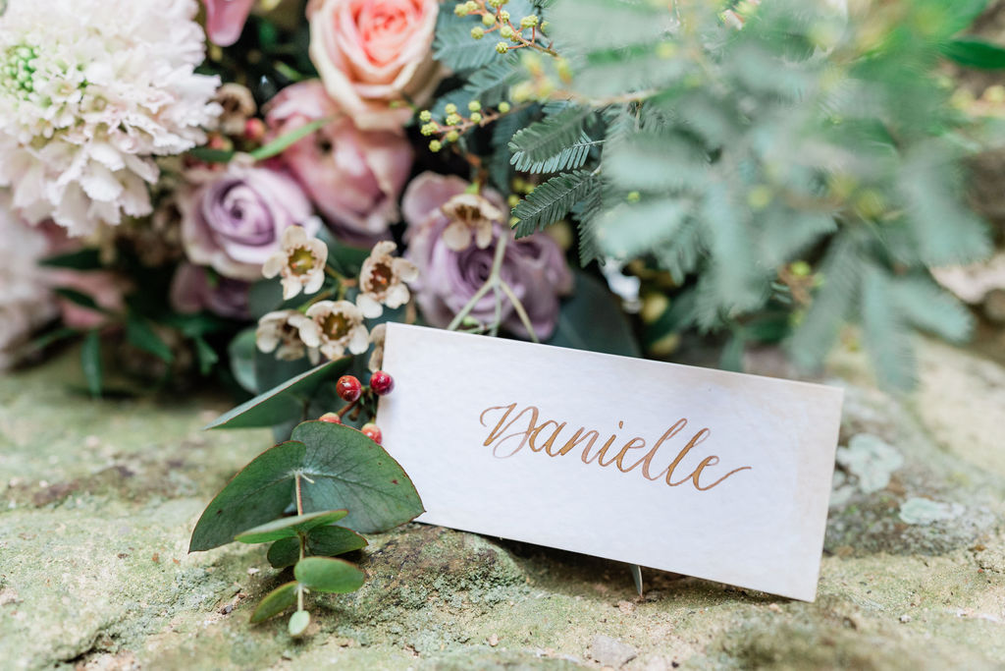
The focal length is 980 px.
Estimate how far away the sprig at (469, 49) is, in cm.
30.7
